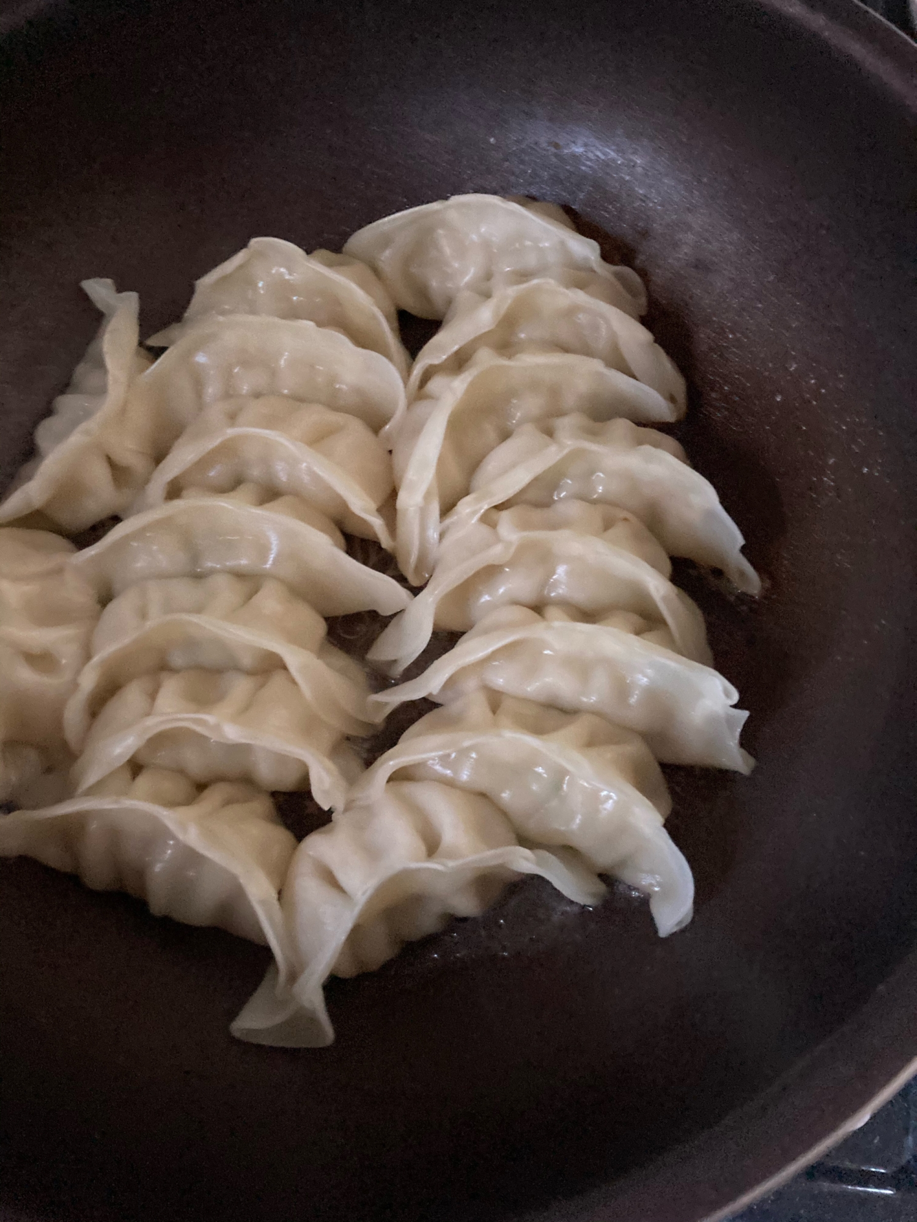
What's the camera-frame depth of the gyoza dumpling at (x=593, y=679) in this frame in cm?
30.7 cm
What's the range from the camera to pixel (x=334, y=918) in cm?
28.8 cm
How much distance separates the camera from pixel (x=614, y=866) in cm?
30.4 cm
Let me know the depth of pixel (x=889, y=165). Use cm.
31.0 cm
